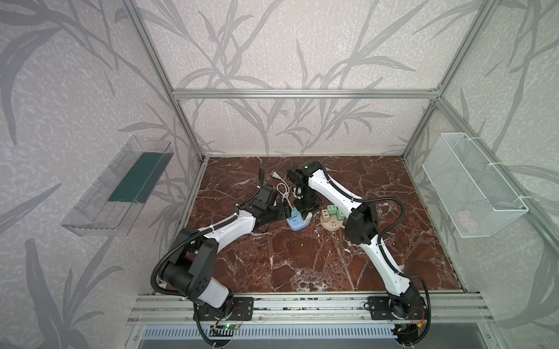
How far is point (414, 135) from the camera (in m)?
1.150
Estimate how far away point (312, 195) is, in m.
0.793
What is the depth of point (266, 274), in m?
0.832
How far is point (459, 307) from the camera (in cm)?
76.9
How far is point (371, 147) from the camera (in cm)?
126.2
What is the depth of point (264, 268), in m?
0.847
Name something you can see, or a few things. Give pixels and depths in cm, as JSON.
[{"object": "aluminium front rail", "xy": [243, 309], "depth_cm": 74.6}]
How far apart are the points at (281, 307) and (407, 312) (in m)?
0.412
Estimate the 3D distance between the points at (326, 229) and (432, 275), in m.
0.437
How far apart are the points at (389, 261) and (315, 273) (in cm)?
30.2
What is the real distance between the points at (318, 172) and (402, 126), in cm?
70.3
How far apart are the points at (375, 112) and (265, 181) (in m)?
0.661
